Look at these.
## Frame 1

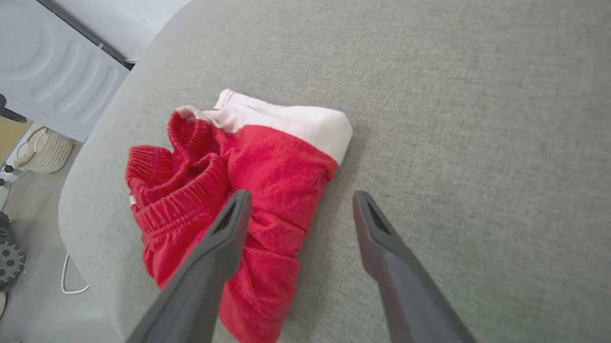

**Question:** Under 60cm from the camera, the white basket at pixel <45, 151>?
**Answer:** No.

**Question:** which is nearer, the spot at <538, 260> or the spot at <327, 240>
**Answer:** The nearer one is the spot at <538, 260>.

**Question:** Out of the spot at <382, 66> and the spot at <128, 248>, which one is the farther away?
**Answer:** The spot at <128, 248> is further away.

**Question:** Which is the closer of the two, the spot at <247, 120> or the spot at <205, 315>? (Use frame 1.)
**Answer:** Pretty sure it's the spot at <205, 315>.

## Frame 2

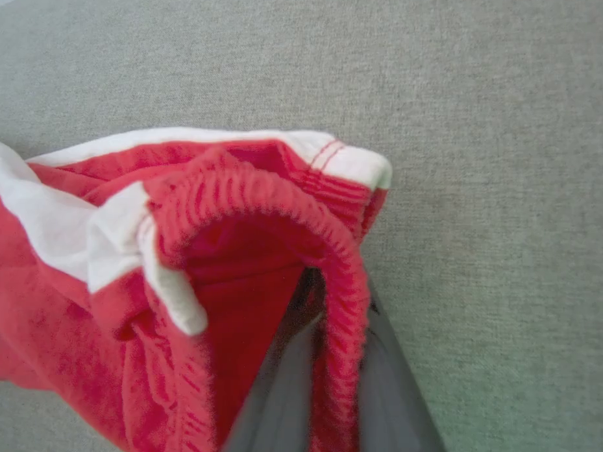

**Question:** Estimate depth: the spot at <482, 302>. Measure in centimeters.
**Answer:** It's 10.4cm away.

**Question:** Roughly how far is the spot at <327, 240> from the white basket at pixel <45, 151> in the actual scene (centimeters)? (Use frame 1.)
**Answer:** It comes to 185.6cm.

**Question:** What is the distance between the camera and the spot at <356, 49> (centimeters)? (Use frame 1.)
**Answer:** About 20.2cm.

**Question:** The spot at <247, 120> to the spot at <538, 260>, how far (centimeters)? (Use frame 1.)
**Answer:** It's about 16.5cm.

